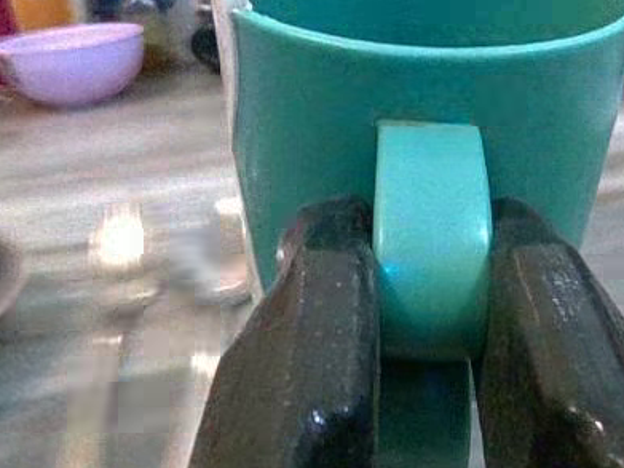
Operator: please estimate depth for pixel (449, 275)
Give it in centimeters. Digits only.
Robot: 7.6
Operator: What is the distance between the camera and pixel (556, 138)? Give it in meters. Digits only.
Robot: 0.103
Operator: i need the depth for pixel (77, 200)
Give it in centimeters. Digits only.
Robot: 42.3
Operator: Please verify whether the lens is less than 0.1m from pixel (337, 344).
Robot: yes
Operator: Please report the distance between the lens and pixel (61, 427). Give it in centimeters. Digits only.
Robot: 23.8
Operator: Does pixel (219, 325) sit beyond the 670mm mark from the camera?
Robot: no
